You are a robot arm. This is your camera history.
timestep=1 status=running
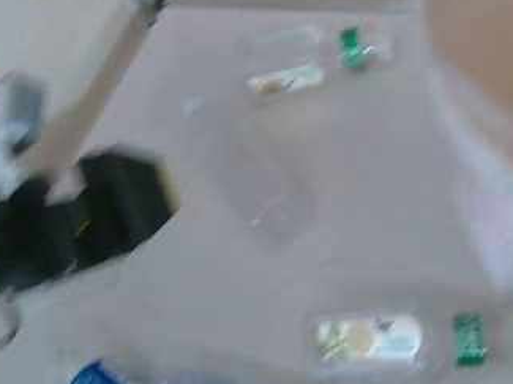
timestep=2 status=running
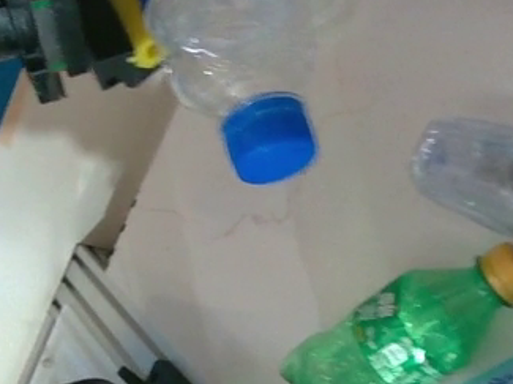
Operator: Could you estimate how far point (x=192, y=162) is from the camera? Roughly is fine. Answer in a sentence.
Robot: Along the camera's viewing axis, point (x=192, y=162) is 59 cm out.
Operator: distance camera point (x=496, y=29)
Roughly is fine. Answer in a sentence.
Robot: The distance from the camera to point (x=496, y=29) is 40 cm.
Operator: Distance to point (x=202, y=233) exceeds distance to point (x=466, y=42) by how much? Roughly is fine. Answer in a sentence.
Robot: The front-to-back separation from point (x=466, y=42) back to point (x=202, y=233) is 14 cm.
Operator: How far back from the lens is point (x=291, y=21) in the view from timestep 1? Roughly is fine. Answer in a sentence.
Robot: The distance from the camera to point (x=291, y=21) in the view from timestep 1 is 76 cm.
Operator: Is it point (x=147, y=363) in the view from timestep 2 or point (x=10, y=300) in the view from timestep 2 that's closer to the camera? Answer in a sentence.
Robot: Of point (x=147, y=363) in the view from timestep 2 and point (x=10, y=300) in the view from timestep 2, the one in front from the camera's view is point (x=147, y=363) in the view from timestep 2.
